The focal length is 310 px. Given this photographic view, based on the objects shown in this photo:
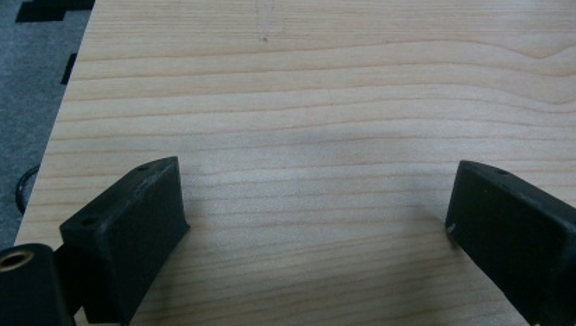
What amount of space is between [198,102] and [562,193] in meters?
0.14

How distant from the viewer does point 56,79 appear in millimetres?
731

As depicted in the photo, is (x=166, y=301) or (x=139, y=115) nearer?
(x=166, y=301)

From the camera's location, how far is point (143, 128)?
4.72 inches

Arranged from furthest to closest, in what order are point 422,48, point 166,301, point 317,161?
point 422,48 > point 317,161 > point 166,301

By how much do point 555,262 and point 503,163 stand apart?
0.218 ft

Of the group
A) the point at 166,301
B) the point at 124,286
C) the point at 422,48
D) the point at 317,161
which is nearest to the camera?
the point at 124,286

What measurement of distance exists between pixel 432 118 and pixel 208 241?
0.327 feet

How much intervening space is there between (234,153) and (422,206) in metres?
0.07

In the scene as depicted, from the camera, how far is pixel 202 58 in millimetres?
135

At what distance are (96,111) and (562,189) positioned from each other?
0.18 metres

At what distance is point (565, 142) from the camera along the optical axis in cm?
12.1

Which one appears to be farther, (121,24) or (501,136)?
(121,24)

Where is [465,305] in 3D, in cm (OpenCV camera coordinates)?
(5.6, 4.5, 9.4)

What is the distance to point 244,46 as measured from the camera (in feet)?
0.46

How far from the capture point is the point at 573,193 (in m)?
0.11

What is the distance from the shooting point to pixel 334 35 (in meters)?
0.14

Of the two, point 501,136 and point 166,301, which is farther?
point 501,136

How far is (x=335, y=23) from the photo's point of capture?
0.475 feet

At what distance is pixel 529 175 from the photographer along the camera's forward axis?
4.52 inches

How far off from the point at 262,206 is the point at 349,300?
1.63 inches

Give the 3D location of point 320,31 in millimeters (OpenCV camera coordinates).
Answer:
(15, -62, 143)

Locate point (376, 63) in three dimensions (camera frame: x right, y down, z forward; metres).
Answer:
(0.039, -0.045, 0.136)
